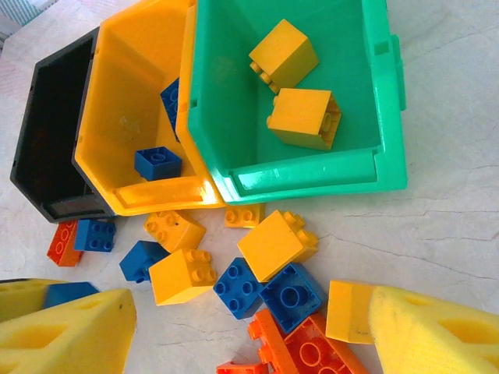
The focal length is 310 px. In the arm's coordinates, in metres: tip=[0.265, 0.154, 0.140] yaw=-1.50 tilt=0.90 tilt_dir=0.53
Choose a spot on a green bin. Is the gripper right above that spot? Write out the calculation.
Green bin: pixel (253, 167)
Going straight down, the gripper lands at: (335, 295)
Offset right in the picture ≈ -0.040 m
Offset up in the picture ≈ 0.080 m
Picture right, in the arm's axes = (cos(yaw), sin(yaw)) = (cos(-1.50), sin(-1.50)) = (0.071, -0.997)
Picture up, in the arm's axes = (-sin(yaw), cos(yaw)) = (0.997, 0.071)
Move = offset right × picture right + offset up × picture up = -0.040 × (0.071, -0.997) + 0.080 × (0.997, 0.071) = (0.077, 0.046) m
New position = tip + move = (0.265, 0.154) + (0.077, 0.046) = (0.342, 0.200) m
Length of the move = √(0.077² + 0.046²) = 0.090 m
Lined up (within 0.02 m)? 0.090 ≥ 0.02, so no
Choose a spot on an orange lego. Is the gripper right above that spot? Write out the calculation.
Orange lego: pixel (174, 227)
Going straight down, the gripper lands at: (335, 295)
Offset right in the picture ≈ -0.136 m
Offset up in the picture ≈ 0.055 m
Picture right, in the arm's axes = (cos(yaw), sin(yaw)) = (cos(-1.50), sin(-1.50)) = (0.071, -0.997)
Picture up, in the arm's axes = (-sin(yaw), cos(yaw)) = (0.997, 0.071)
Move = offset right × picture right + offset up × picture up = -0.136 × (0.071, -0.997) + 0.055 × (0.997, 0.071) = (0.045, 0.139) m
New position = tip + move = (0.265, 0.154) + (0.045, 0.139) = (0.310, 0.293) m
Length of the move = √(0.045² + 0.139²) = 0.146 m
Lined up (within 0.02 m)? 0.146 ≥ 0.02, so no
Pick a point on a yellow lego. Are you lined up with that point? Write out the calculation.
Yellow lego: pixel (283, 58)
Going straight down, the gripper lands at: (335, 295)
Offset right in the picture ≈ -0.019 m
Offset up in the picture ≈ 0.166 m
Picture right, in the arm's axes = (cos(yaw), sin(yaw)) = (cos(-1.50), sin(-1.50)) = (0.071, -0.997)
Picture up, in the arm's axes = (-sin(yaw), cos(yaw)) = (0.997, 0.071)
Move = offset right × picture right + offset up × picture up = -0.019 × (0.071, -0.997) + 0.166 × (0.997, 0.071) = (0.164, 0.031) m
New position = tip + move = (0.265, 0.154) + (0.164, 0.031) = (0.429, 0.185) m
Length of the move = √(0.164² + 0.031²) = 0.167 m
Lined up (within 0.02 m)? 0.167 ≥ 0.02, so no
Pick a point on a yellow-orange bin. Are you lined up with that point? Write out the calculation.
Yellow-orange bin: pixel (125, 121)
Going straight down, the gripper lands at: (335, 295)
Offset right in the picture ≈ -0.178 m
Offset up in the picture ≈ 0.158 m
Picture right, in the arm's axes = (cos(yaw), sin(yaw)) = (cos(-1.50), sin(-1.50)) = (0.071, -0.997)
Picture up, in the arm's axes = (-sin(yaw), cos(yaw)) = (0.997, 0.071)
Move = offset right × picture right + offset up × picture up = -0.178 × (0.071, -0.997) + 0.158 × (0.997, 0.071) = (0.145, 0.189) m
New position = tip + move = (0.265, 0.154) + (0.145, 0.189) = (0.410, 0.343) m
Length of the move = √(0.145² + 0.189²) = 0.238 m
Lined up (within 0.02 m)? 0.238 ≥ 0.02, so no
